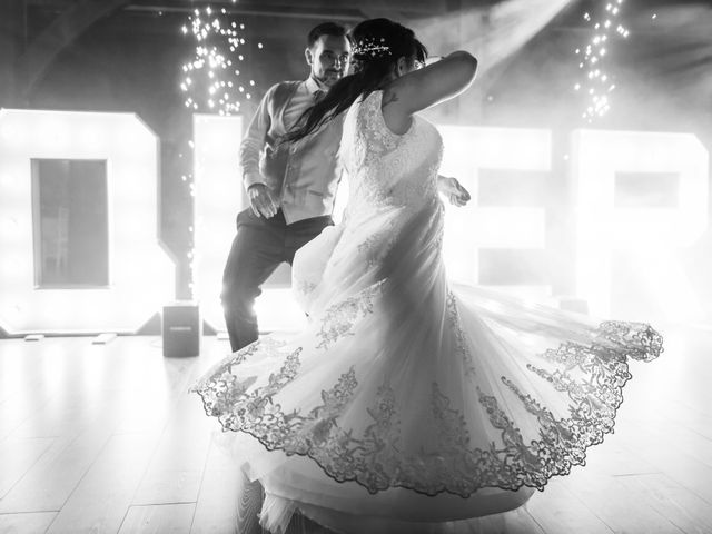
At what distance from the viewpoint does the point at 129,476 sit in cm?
183

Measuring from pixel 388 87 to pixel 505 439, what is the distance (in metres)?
0.90

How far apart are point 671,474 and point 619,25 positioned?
3.87 metres

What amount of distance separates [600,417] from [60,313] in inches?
145

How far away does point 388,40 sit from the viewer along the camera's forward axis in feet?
5.23

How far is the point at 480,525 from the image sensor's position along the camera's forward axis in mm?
1466

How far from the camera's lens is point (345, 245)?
166cm

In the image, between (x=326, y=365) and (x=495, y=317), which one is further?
(x=495, y=317)

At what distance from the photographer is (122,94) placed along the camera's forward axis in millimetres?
4207

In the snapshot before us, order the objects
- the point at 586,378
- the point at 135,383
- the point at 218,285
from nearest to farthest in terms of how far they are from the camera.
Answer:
the point at 586,378
the point at 135,383
the point at 218,285

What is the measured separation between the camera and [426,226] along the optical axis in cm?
159

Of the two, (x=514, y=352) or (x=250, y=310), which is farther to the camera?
(x=250, y=310)

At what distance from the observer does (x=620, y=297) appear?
5.06 metres

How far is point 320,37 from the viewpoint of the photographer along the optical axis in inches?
90.0

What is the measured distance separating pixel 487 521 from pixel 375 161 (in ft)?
3.09

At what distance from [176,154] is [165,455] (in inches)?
106

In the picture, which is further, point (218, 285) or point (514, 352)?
point (218, 285)

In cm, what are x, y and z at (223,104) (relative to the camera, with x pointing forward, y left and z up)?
(422, 91, 112)

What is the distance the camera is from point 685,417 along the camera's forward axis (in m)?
2.48

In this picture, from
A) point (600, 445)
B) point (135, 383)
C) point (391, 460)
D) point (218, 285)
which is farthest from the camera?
point (218, 285)

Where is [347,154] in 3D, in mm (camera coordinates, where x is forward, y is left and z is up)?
(1707, 23, 314)

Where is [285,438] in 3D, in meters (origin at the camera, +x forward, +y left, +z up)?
(1.37, 0.16, -0.38)

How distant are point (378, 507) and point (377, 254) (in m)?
0.61
